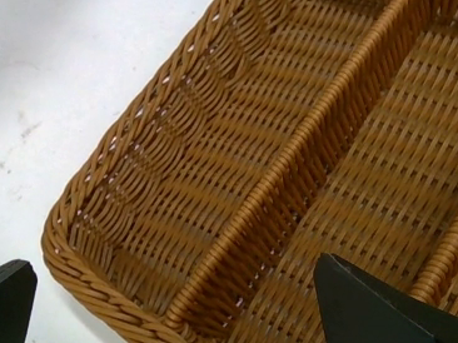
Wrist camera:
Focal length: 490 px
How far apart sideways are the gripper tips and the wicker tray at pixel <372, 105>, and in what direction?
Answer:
Right: 0.115 m
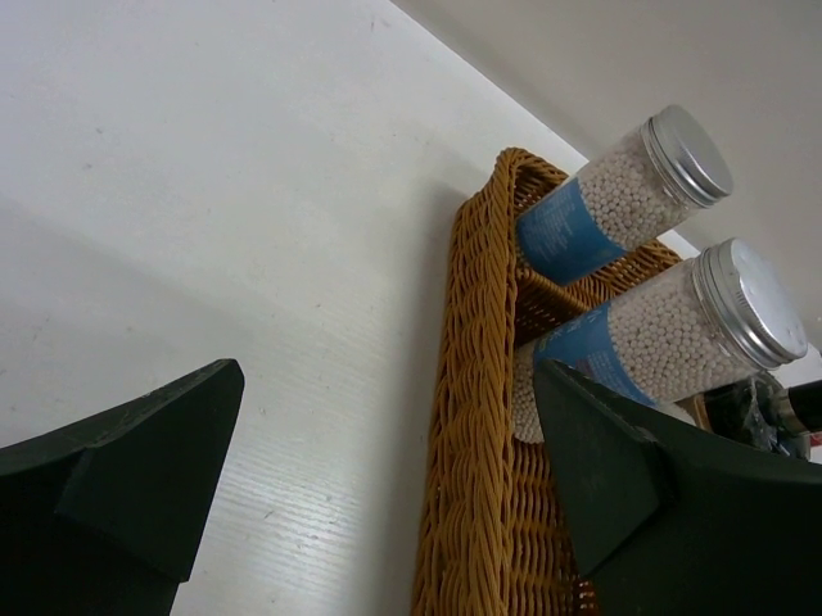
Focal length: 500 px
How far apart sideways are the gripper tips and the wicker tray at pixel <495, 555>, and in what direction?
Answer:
Right: 0.041 m
